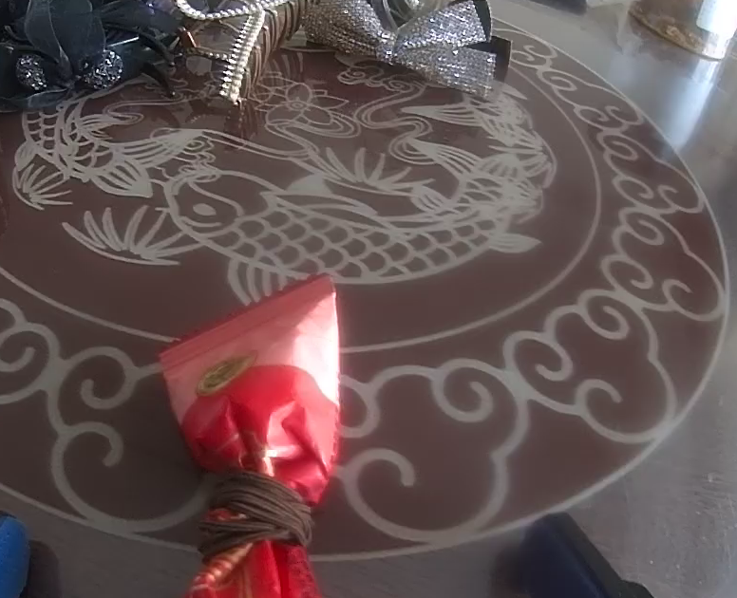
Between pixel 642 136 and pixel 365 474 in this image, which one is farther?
pixel 642 136

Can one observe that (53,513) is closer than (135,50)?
Yes

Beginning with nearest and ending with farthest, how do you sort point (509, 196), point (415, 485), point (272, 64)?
point (415, 485)
point (509, 196)
point (272, 64)

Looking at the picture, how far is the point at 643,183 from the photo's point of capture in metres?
0.220

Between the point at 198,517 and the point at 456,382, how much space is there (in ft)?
0.229

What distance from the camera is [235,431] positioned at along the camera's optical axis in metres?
0.103

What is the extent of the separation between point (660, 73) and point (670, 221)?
0.165 m

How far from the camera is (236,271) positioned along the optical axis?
158mm

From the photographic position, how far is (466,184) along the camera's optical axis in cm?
19.8

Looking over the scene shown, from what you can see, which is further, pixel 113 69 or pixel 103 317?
pixel 113 69

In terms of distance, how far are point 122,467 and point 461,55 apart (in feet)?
0.672

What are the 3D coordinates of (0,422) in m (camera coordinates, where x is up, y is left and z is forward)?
(-0.029, 0.088, 0.118)

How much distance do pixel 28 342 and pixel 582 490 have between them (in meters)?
0.145

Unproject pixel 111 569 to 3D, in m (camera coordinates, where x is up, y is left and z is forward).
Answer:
(-0.055, 0.051, 0.101)

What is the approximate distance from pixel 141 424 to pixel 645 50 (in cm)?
37.5

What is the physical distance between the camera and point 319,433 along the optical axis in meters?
0.105

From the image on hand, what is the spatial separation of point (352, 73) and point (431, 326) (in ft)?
0.455

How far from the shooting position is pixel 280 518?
95 millimetres

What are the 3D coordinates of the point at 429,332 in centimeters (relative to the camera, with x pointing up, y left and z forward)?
(-0.9, -1.6, 15.3)

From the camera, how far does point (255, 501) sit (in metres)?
0.096

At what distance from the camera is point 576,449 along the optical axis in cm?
13.6

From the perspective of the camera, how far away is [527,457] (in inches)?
5.22

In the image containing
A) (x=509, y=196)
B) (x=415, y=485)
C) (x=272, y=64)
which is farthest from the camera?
(x=272, y=64)
